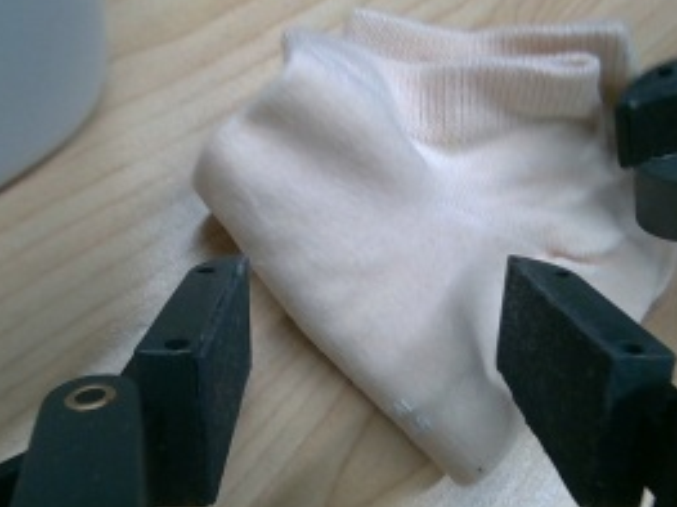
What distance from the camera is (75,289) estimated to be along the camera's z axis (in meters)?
0.112

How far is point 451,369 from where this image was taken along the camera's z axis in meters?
0.099

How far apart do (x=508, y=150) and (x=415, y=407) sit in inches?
2.27

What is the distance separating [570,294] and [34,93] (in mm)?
101

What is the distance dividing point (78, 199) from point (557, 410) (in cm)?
10.3

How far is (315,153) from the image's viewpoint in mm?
96

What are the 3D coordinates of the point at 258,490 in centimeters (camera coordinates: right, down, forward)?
(-1.5, 4.4, 10.3)

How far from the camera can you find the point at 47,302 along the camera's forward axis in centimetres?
10.9

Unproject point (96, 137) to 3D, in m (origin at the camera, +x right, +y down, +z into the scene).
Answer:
(-0.057, -0.027, 0.130)

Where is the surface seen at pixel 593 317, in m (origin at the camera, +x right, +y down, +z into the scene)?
(0.033, 0.008, 0.073)

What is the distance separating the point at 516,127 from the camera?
0.393ft

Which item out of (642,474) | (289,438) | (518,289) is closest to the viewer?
(642,474)

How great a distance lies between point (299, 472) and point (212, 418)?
0.142 ft

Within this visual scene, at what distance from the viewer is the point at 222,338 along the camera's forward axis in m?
0.076

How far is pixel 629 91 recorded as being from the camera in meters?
0.124

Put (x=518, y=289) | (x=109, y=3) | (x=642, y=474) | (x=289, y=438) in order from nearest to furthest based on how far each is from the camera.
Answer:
1. (x=642, y=474)
2. (x=518, y=289)
3. (x=289, y=438)
4. (x=109, y=3)

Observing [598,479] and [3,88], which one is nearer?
[598,479]

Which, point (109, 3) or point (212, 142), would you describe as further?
point (109, 3)

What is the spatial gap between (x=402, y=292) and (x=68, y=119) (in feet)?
0.264

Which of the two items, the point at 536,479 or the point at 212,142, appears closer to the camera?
the point at 212,142

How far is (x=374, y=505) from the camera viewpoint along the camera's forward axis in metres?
0.106

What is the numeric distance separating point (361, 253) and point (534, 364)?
0.034m

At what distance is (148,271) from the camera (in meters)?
0.117
